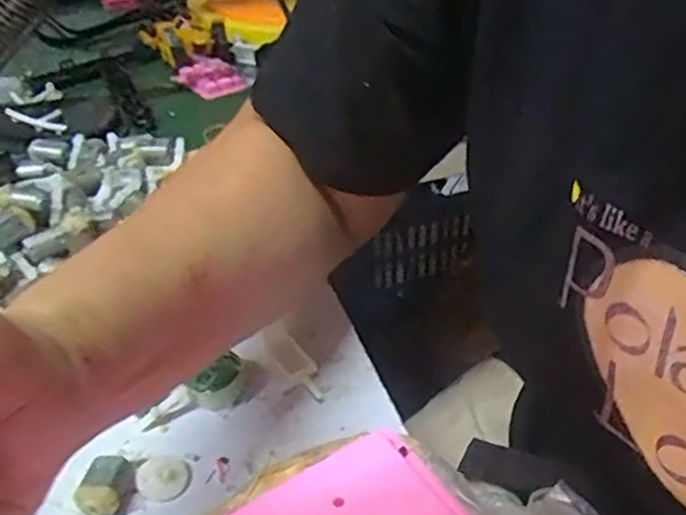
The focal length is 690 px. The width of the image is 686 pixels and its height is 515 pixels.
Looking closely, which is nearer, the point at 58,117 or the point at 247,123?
the point at 247,123

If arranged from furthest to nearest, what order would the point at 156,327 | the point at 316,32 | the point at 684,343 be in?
the point at 316,32 > the point at 156,327 > the point at 684,343

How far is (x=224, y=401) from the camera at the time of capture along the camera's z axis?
1.240 feet

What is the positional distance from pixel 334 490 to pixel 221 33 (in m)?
0.559

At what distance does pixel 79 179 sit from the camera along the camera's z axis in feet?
1.670

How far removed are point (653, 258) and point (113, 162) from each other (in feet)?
1.394

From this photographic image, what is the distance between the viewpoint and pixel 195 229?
0.292 m

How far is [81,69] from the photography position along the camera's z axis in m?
0.707

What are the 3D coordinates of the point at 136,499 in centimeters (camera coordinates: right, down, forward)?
(-9.8, 11.8, 33.2)

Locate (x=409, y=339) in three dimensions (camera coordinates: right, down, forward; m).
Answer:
(0.107, 0.131, 1.052)

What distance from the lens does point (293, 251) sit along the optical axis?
0.323 m

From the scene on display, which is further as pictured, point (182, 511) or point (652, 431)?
point (182, 511)

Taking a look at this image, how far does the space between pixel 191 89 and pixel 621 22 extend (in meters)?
0.527

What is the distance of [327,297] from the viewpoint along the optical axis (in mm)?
425

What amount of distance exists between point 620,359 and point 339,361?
0.208 metres

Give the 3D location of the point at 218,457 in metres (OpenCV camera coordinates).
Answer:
(-0.062, 0.103, 0.349)

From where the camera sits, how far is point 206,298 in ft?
0.902

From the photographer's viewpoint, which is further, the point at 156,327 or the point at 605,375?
the point at 156,327

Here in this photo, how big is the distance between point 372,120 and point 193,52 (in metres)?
0.445

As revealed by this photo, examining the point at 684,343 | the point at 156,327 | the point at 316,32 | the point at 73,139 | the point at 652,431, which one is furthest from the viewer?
the point at 73,139

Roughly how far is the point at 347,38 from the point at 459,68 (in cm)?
5.8

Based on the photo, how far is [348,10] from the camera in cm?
29.4

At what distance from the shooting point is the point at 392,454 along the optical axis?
0.939ft
